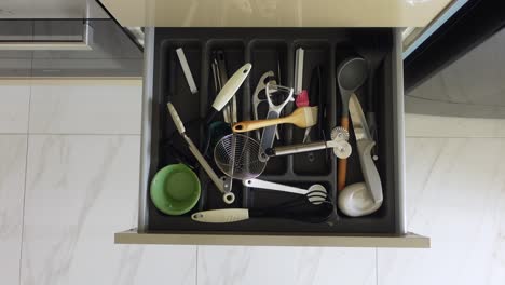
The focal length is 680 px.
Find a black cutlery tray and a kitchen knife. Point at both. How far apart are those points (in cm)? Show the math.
Black cutlery tray: at (283, 166), depth ≈ 144.2 cm
Kitchen knife: at (365, 149), depth ≈ 142.0 cm
Difference in the image plane ≈ 17.5 cm
Depth difference = 144.2 - 142.0 = 2.2 cm
Distance = sqrt(difference in the image plane^2 + depth difference^2) = sqrt(17.5^2 + 2.2^2) = 17.6 cm
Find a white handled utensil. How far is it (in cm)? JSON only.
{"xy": [200, 157], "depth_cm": 140.2}
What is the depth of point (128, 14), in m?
1.321
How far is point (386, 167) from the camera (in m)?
1.411
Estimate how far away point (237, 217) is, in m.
1.382
